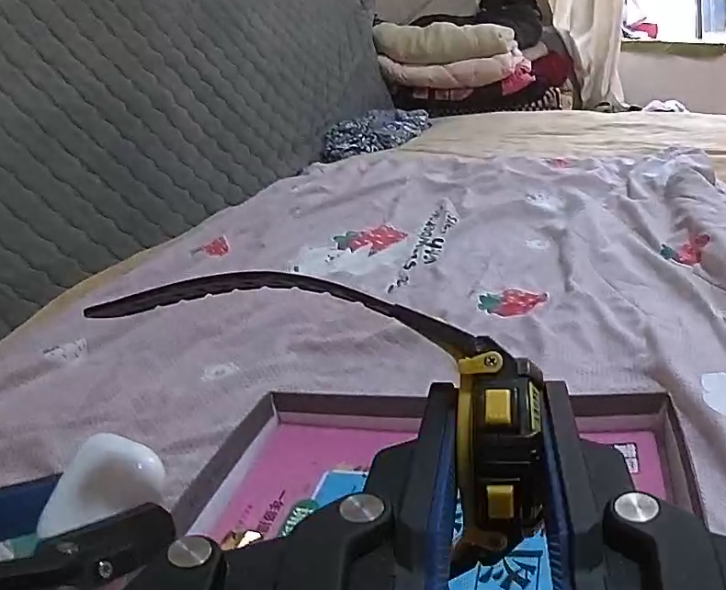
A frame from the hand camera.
(1) Which one is closer up, pixel (62,411) or the black-and-yellow wristwatch at (498,438)? It may not be in the frame, in which case answer "not visible".
Solution: black-and-yellow wristwatch at (498,438)
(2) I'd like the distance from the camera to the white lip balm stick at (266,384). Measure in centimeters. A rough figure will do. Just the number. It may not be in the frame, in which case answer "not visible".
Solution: not visible
